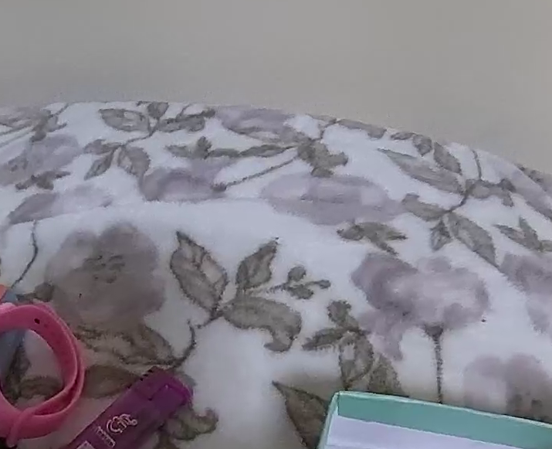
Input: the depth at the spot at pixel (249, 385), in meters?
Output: 0.182 m
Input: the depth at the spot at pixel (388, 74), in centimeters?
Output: 33.4 cm
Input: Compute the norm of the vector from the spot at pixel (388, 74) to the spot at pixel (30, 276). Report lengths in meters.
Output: 0.275 m
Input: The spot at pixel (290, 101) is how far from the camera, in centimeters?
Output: 36.0 cm
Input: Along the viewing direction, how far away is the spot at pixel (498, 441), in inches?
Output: 5.9 in
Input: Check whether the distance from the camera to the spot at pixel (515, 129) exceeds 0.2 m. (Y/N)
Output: Y
